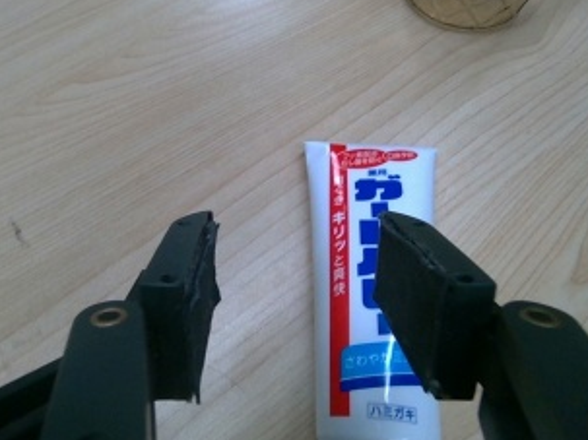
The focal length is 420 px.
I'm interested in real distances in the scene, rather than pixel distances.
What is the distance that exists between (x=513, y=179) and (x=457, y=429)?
0.384 ft

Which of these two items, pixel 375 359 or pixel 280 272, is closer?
pixel 375 359

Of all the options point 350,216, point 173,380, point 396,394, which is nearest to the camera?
point 173,380

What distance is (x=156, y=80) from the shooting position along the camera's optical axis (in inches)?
8.76

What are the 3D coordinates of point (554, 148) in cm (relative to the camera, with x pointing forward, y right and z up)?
(22.0, 12.7, 3.5)

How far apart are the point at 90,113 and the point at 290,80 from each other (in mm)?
108

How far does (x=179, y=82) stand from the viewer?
22.3 centimetres

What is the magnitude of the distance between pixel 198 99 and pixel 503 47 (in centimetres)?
17.0

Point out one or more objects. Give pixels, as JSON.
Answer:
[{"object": "toothpaste tube", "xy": [369, 287]}]

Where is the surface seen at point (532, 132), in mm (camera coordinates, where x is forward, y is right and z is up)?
(222, 119, 44)

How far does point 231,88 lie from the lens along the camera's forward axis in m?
0.223

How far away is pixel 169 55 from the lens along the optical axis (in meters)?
0.230

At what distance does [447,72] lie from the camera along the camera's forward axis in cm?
23.5

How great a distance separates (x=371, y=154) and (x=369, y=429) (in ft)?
0.367

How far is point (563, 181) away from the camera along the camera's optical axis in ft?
0.696

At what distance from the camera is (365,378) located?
15.3 cm

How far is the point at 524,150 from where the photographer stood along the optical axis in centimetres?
21.8

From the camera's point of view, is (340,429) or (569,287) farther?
(569,287)
